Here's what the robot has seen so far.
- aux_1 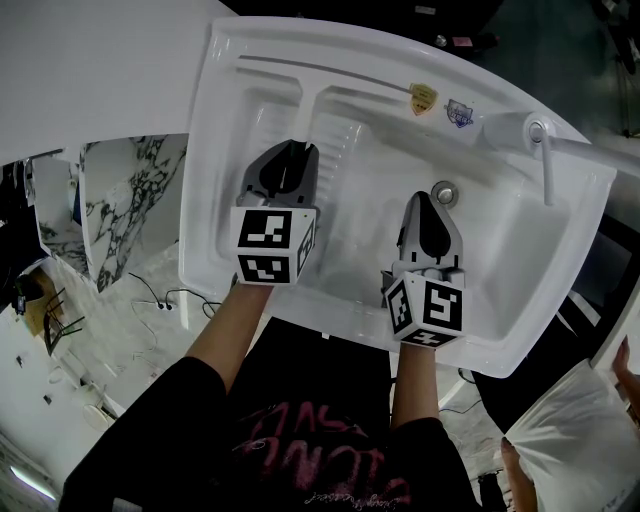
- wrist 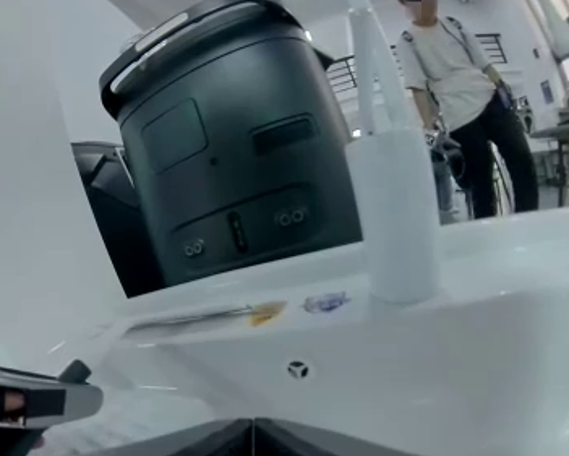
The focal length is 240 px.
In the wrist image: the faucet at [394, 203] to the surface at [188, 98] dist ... 0.508 m
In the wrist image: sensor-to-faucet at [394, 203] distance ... 0.156 m
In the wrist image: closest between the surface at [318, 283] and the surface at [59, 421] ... the surface at [59, 421]
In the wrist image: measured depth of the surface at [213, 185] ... 0.507 m
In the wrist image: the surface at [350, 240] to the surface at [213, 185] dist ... 0.300 m
